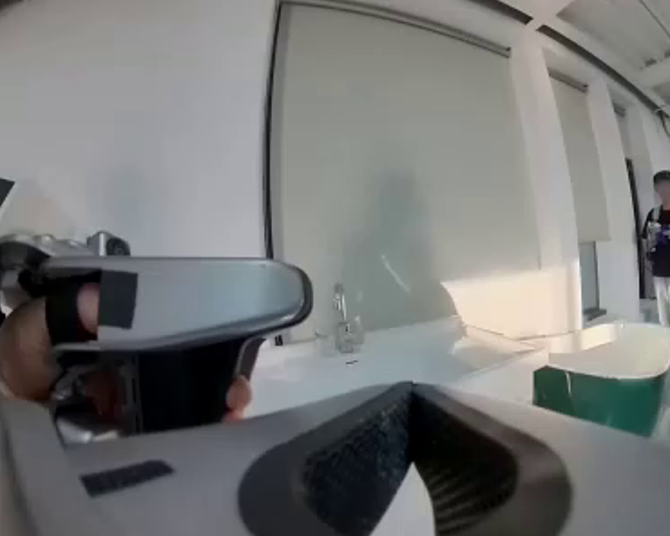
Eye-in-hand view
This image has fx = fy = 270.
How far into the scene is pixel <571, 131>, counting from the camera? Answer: around 135.1 cm
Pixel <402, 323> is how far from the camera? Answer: around 115.3 cm
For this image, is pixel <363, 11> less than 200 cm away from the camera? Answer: yes
